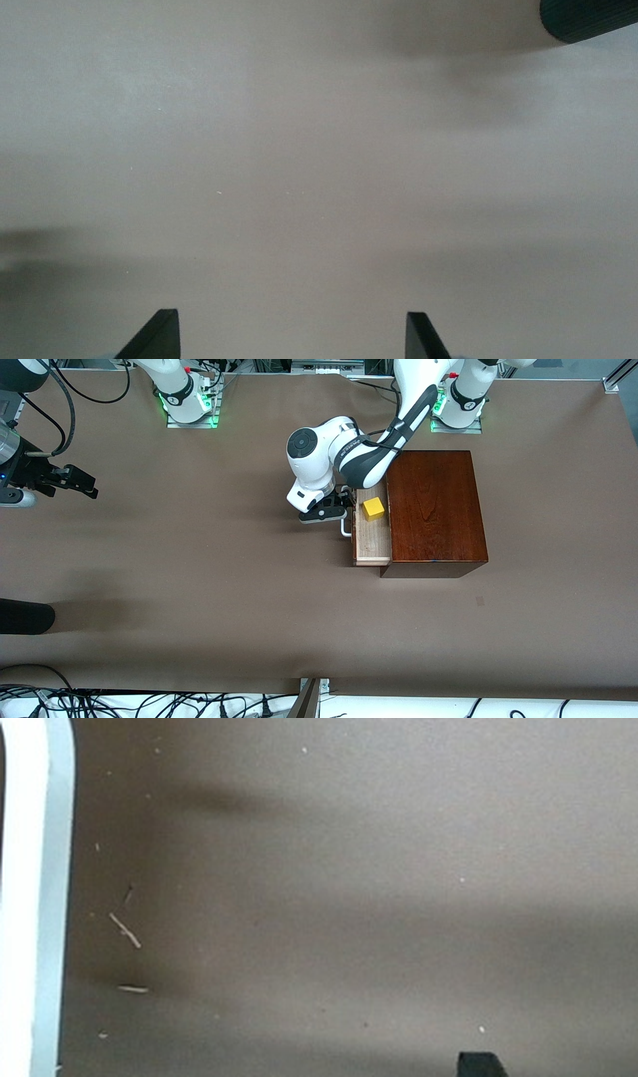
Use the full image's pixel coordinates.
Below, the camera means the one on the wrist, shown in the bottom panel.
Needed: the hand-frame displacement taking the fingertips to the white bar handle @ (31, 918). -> 0.033 m to the left, then 0.044 m up, then 0.034 m back
